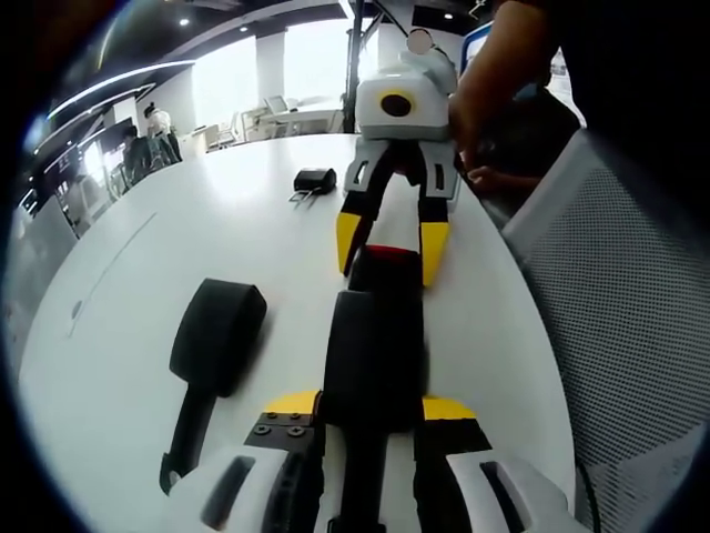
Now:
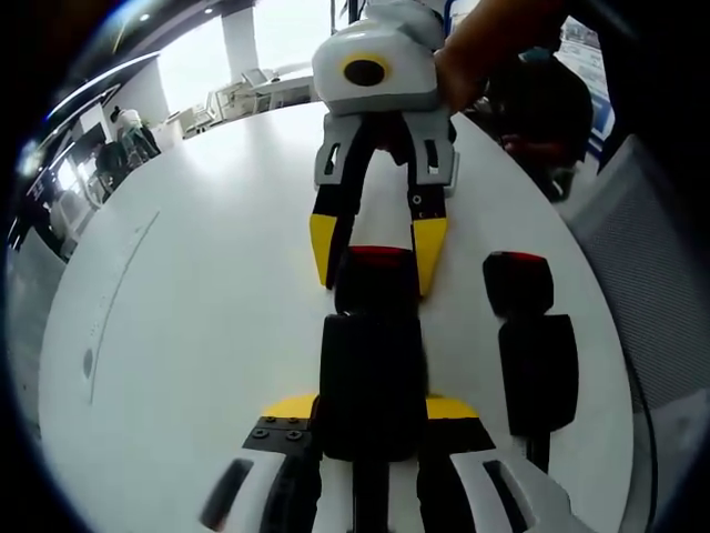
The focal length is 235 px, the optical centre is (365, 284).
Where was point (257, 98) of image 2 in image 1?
[276, 125]
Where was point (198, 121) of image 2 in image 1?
[221, 139]
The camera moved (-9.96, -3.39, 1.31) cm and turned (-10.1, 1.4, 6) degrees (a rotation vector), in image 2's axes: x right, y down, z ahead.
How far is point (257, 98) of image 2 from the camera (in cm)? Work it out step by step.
Same point in image 1: (276, 125)
Lens distortion: too large to triangulate
Depth by eye ≈ 159.7 cm
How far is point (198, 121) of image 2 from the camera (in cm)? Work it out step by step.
Same point in image 1: (221, 139)
Lens distortion: too large to triangulate
Depth by eye ≈ 267.6 cm
